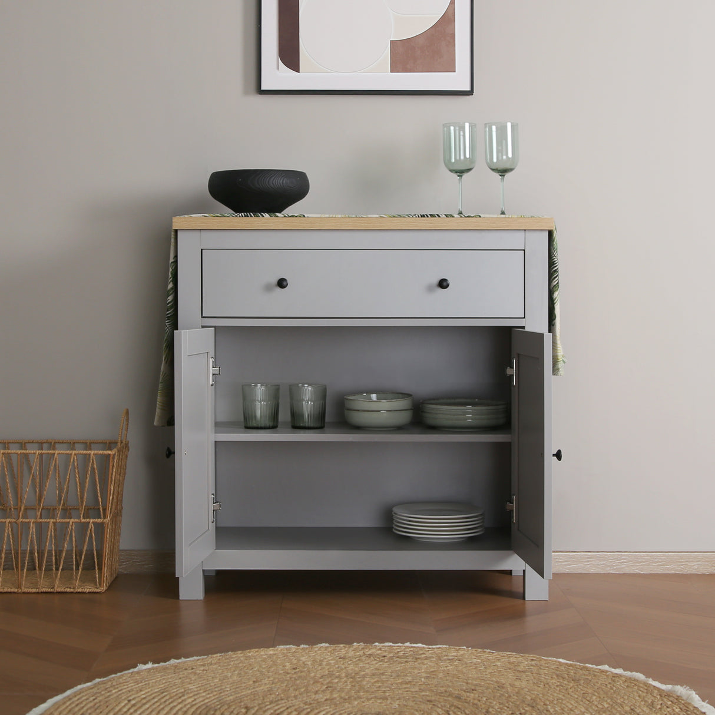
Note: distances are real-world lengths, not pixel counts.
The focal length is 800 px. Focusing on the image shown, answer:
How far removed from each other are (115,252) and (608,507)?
5.63 ft

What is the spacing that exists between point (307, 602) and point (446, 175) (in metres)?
1.33

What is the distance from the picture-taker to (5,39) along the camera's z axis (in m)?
2.42

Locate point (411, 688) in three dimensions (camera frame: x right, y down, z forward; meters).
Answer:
(0.10, 0.63, 1.53)

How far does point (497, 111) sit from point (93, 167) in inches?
49.0

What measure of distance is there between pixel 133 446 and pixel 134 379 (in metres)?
0.21

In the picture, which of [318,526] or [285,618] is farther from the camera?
[318,526]

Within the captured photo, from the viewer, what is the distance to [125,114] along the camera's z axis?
8.00 ft

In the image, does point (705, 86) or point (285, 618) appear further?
point (705, 86)

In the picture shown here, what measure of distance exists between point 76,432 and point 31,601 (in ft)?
1.73

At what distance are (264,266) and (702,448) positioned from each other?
1459 mm

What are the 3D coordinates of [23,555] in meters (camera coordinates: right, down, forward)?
(-1.03, 0.61, 2.46)

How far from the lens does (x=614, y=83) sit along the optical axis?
2441 millimetres

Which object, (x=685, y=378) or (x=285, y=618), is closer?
(x=285, y=618)

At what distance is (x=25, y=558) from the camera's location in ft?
8.09

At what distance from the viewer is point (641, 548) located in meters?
2.49

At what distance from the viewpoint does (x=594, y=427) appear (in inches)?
97.7

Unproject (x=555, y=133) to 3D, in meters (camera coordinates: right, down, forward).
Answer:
(0.61, -0.69, 2.45)

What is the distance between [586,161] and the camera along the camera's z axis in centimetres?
245

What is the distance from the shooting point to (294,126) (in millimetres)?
2451

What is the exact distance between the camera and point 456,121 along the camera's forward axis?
2.44 metres
